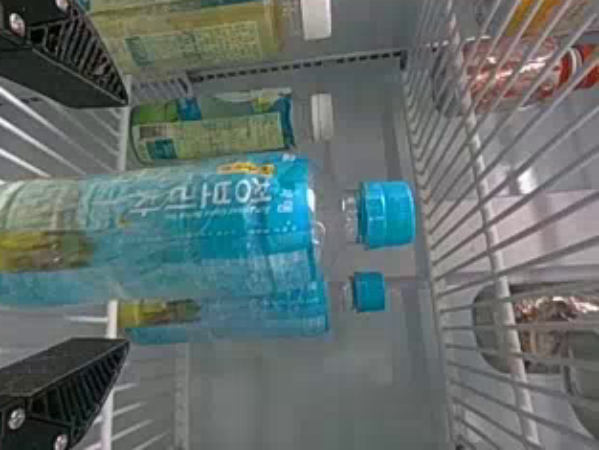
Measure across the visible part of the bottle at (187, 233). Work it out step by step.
True size ~ 6.1 cm
Edge pixels: (182, 167), (193, 299)
Size in pixels = sqrt((193 - 182)**2 + (299 - 167)**2) = 132 px
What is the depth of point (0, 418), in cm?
10.3
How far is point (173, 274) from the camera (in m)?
0.18
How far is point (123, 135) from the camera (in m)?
0.35
